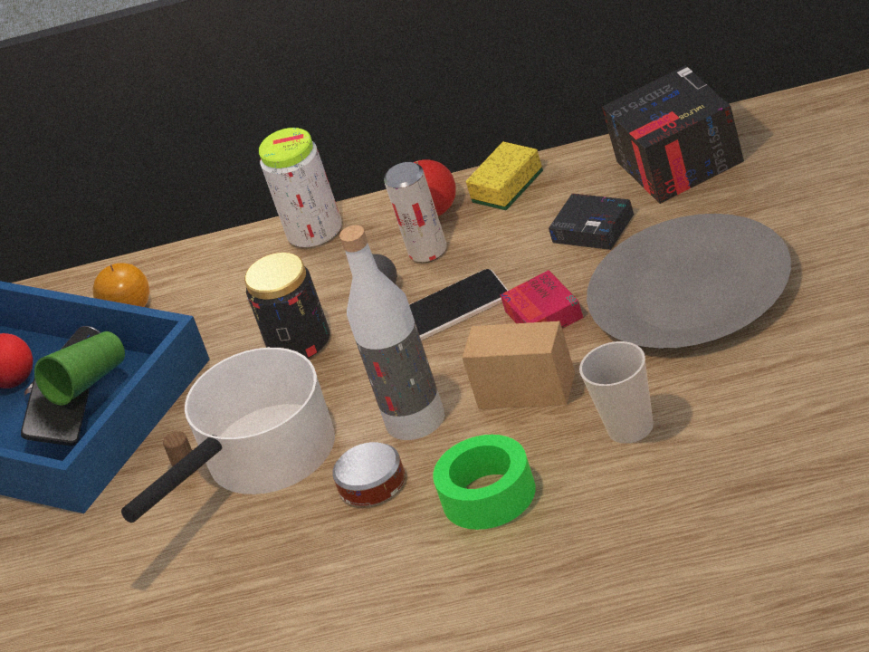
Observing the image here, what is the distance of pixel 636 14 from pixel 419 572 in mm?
1108

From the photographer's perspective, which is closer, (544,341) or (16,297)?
(544,341)

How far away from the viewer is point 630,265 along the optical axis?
421.5 cm

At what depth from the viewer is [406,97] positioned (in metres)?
4.719

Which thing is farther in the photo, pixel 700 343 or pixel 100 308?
pixel 100 308

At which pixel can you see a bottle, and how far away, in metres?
(389, 345), 3.982 metres

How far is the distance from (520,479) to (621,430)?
0.477 feet

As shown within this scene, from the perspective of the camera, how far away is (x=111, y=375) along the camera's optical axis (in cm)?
432.8

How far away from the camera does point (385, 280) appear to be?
396.3 cm

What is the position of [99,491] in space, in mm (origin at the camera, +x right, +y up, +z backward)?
(-423, -208, -4146)

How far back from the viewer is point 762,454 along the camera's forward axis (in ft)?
12.772

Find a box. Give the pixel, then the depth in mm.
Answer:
(591,221), 4282 mm

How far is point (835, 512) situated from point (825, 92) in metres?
0.825

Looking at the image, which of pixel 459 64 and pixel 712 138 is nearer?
pixel 712 138

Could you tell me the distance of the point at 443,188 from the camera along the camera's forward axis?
14.362ft

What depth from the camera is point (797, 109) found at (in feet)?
14.442

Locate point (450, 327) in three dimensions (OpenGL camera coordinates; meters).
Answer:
(0.020, -0.002, -4.229)

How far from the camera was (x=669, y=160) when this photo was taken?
4.288 meters

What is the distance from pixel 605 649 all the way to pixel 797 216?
772mm
